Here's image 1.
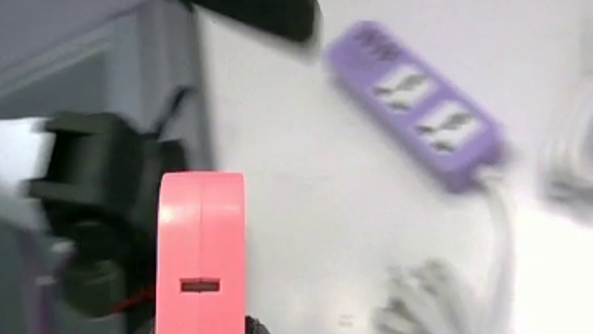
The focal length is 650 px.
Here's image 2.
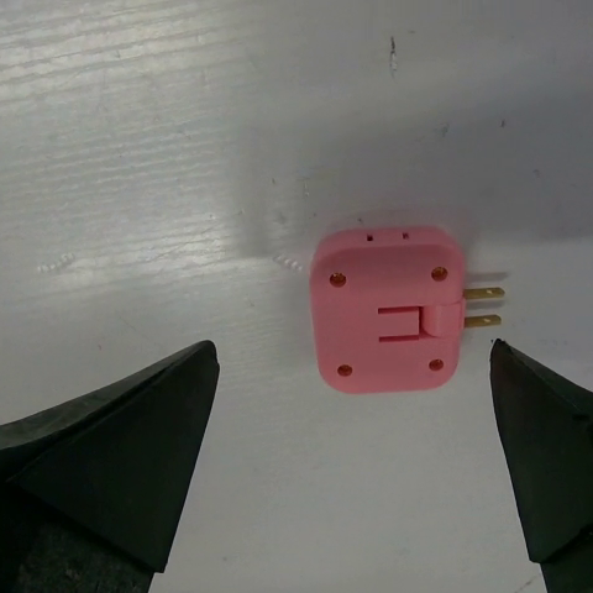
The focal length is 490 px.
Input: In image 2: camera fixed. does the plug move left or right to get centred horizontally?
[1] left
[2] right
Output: 1
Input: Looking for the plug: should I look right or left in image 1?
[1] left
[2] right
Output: 1
